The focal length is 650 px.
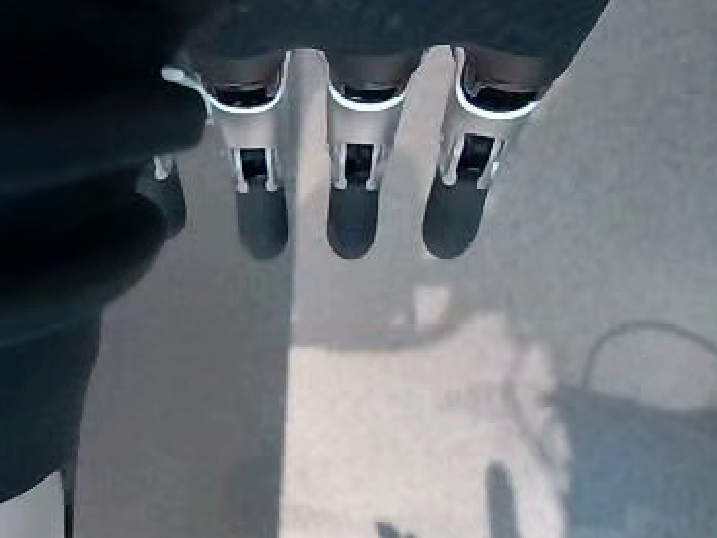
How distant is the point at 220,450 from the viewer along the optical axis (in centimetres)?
60.5

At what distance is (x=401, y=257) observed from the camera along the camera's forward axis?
0.570 m

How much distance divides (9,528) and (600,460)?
1.543 ft

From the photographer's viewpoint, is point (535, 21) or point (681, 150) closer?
point (535, 21)

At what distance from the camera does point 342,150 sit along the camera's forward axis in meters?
0.177

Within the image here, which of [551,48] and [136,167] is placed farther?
[551,48]

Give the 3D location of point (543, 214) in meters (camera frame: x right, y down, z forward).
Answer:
(0.140, -0.039, 0.535)

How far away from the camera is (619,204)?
20.34 inches

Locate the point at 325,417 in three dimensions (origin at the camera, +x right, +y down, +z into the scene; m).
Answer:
(-0.029, 0.133, 0.569)

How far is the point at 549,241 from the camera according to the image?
529mm

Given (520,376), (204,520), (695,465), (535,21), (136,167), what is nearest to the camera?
(136,167)

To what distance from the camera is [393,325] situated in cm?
56.2

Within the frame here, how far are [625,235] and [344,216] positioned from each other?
1.219 ft

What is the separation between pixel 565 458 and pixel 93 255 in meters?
0.486

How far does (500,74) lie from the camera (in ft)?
0.432

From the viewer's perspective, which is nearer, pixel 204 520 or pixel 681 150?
pixel 681 150

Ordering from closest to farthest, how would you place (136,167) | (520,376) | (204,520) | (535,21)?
(136,167)
(535,21)
(520,376)
(204,520)

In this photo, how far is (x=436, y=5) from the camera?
93mm

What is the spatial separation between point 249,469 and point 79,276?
565mm

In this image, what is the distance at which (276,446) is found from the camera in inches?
22.92

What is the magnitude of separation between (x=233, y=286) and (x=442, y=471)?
26.7 centimetres

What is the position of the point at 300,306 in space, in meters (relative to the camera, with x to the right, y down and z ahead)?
(-0.053, 0.035, 0.598)

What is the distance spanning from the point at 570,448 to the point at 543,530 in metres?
0.066
